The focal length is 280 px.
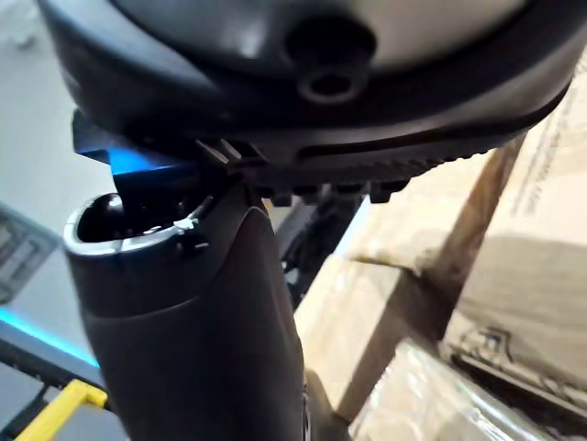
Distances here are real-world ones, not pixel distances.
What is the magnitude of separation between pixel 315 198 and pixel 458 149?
38 mm

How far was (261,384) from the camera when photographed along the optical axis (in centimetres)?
7.4

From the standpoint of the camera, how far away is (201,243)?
0.182 feet

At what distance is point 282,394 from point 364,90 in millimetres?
82

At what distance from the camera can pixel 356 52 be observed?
0.046m

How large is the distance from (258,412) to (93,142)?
78 millimetres

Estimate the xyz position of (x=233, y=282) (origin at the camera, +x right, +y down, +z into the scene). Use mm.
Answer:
(-15, 13, 63)

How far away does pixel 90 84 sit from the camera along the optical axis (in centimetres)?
5.0

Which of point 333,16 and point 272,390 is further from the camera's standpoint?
point 272,390

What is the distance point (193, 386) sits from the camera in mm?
63

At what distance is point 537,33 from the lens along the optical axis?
0.149ft

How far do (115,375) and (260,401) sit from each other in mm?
36

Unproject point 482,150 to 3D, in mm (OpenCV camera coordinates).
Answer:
(42, -17, 64)

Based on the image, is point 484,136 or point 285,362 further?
point 285,362

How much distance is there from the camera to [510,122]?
5.9 centimetres

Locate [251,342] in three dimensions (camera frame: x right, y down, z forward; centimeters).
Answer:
(-1.2, 2.9, 6.9)

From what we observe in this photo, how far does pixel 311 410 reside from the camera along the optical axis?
0.177m

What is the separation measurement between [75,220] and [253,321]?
47 millimetres

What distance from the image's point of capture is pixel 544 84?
2.09 inches

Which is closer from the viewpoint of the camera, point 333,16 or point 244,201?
point 333,16

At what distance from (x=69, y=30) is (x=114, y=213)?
0.117ft
